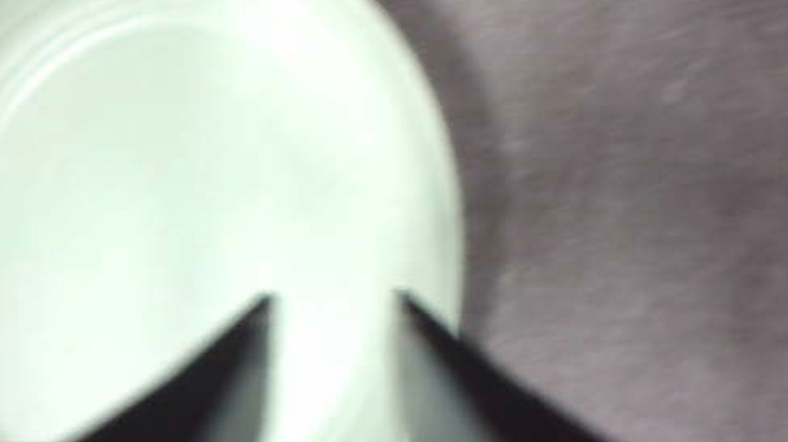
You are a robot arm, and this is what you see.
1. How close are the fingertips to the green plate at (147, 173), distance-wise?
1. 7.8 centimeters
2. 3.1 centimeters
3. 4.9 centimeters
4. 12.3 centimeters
4. 12.3 centimeters
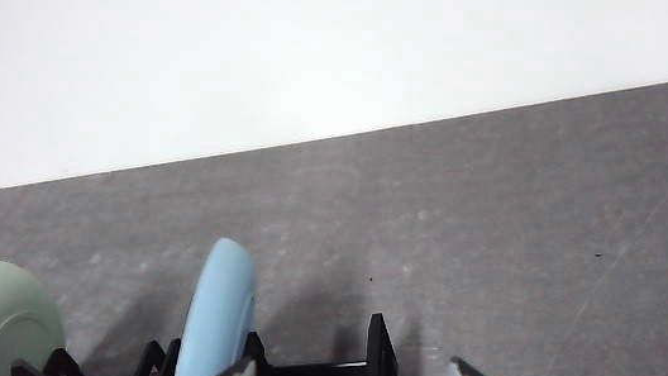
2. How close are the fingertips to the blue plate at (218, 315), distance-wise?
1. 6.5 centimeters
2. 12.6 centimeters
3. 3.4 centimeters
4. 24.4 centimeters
4. 24.4 centimeters
